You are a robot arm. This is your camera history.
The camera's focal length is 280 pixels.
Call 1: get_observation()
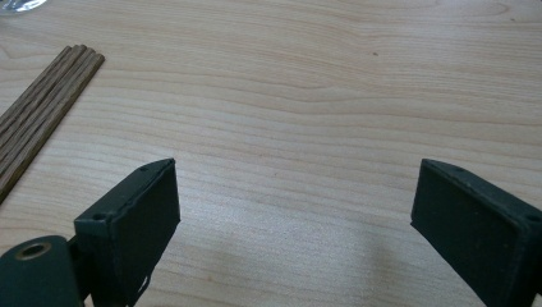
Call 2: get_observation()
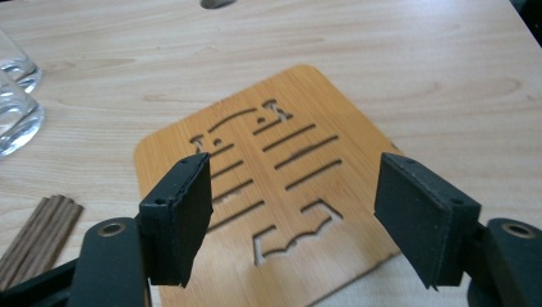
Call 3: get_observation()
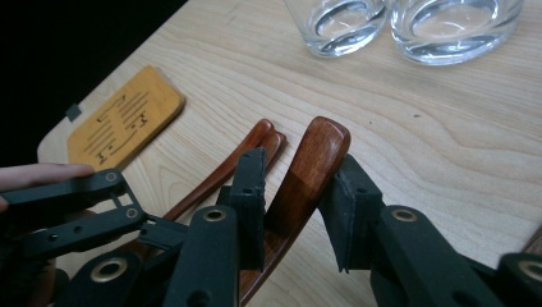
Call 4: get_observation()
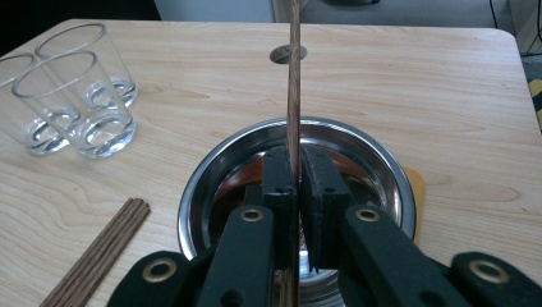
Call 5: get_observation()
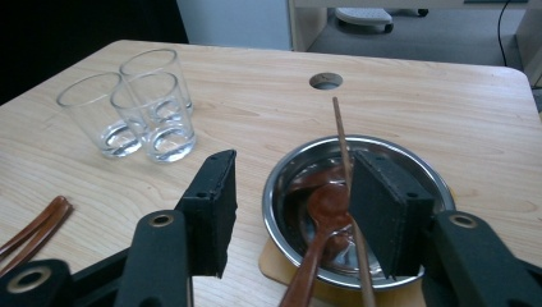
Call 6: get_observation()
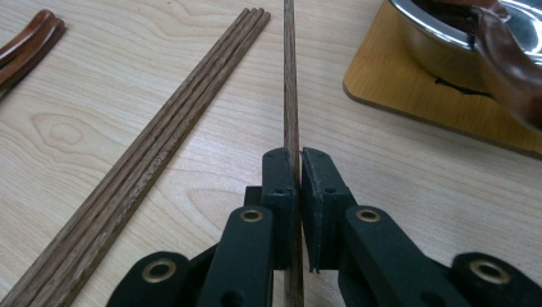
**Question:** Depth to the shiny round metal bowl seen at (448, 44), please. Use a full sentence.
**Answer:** The shiny round metal bowl seen at (448, 44) has a depth from the camera of 0.103 m.

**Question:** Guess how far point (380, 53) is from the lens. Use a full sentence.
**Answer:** Looking through the camera, point (380, 53) is about 0.164 m away.

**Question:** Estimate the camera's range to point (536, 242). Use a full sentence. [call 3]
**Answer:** Relative to the camera, point (536, 242) sits at a depth of 0.099 m.

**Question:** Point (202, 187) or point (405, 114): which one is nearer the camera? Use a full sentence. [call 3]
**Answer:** Looking at point (202, 187) and point (405, 114), what sits nearer the lens is point (405, 114).

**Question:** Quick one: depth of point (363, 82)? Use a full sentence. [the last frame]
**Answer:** The estimated depth of point (363, 82) from the camera is 0.155 m.

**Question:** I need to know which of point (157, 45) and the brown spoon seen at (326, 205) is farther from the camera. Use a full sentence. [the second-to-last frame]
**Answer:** Of the pair point (157, 45) and the brown spoon seen at (326, 205), the one farther out is point (157, 45).

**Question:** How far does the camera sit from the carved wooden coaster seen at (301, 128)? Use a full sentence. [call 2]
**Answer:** The distance from the camera to the carved wooden coaster seen at (301, 128) is 0.174 m.

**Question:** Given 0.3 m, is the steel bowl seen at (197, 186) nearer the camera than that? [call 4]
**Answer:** Yep

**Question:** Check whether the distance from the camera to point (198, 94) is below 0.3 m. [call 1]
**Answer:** Yep

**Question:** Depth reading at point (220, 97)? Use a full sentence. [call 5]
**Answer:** Along the camera's viewing axis, point (220, 97) is 0.423 m out.

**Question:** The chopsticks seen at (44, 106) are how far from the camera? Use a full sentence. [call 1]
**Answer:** In camera coordinates, the chopsticks seen at (44, 106) have a depth of 0.165 m.

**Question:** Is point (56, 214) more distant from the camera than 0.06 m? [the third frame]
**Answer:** Yep

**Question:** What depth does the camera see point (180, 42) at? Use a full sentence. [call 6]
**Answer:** The distance between the camera and point (180, 42) comes out to 0.195 m.

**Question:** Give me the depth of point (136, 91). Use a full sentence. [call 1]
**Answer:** In camera coordinates, point (136, 91) has a depth of 0.172 m.

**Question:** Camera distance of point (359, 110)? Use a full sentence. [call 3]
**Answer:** Point (359, 110) is at a depth of 0.172 m.

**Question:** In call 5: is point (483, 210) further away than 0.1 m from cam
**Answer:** Yep

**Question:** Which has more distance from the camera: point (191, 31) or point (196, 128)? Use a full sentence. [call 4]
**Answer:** Of the two, point (196, 128) and point (191, 31), the farther is point (191, 31).

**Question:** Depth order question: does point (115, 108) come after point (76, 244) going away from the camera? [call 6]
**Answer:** Yep

